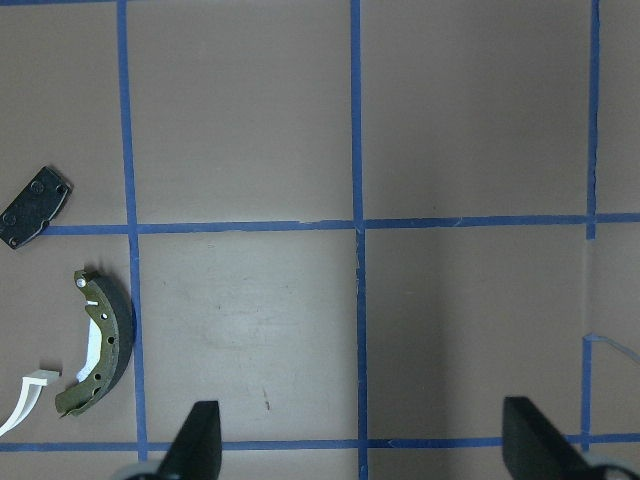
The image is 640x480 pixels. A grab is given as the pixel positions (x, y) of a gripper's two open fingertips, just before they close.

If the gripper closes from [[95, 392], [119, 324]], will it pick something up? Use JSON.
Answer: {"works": false, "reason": "too_narrow"}

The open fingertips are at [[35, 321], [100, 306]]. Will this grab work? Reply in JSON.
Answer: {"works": false, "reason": "finger_hits_object"}

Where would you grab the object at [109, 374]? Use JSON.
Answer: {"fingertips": [[81, 336], [140, 349]]}

